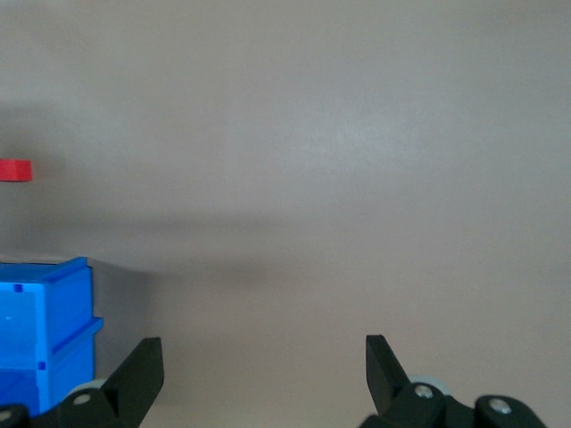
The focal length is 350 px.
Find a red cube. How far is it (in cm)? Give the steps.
Position in the image: (15, 170)
Edge pixels: (16, 159), (16, 182)
Span in pixels = 182 - 159 = 23 px
Physical span ~ 4.0 cm
Distance from the camera = focal length * physical span / span in pixels = 350 * 4.0 / 23 = 60.9 cm
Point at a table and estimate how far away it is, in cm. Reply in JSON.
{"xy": [261, 352], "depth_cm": 64.9}
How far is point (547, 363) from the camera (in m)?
0.632
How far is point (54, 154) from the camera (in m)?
0.614
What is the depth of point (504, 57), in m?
0.566
